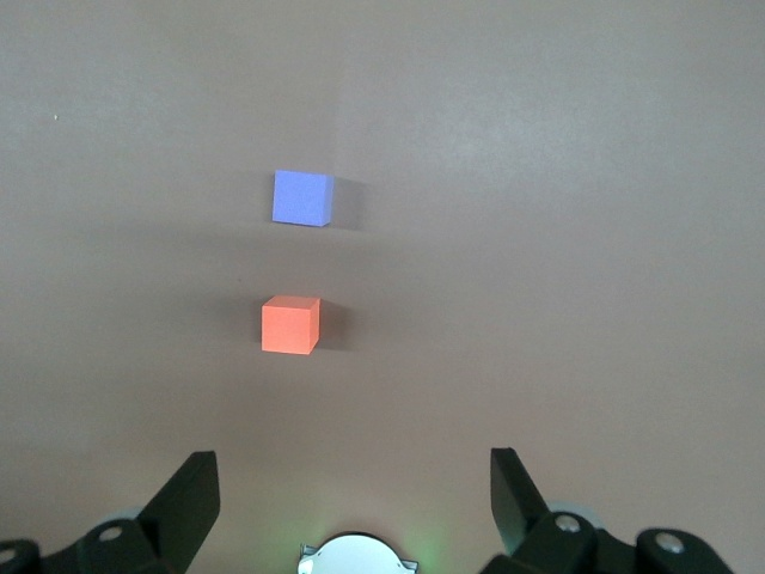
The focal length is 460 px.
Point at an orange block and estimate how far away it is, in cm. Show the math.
Location: (291, 317)
Opposite edges: (261, 324), (319, 326)
Span in the image = sqrt((319 - 261)**2 + (326 - 324)**2) = 58 px
Actual span ~ 7.3 cm
Depth = focal length * actual span / span in the image = 460 * 7.3 / 58 = 57.9 cm
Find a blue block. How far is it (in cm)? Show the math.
Location: (301, 194)
Opposite edges: (274, 196), (331, 201)
Span in the image = sqrt((331 - 274)**2 + (201 - 196)**2) = 57 px
Actual span ~ 6.8 cm
Depth = focal length * actual span / span in the image = 460 * 6.8 / 57 = 54.9 cm
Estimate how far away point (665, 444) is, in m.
0.647
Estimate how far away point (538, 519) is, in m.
0.112
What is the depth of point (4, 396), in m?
0.718
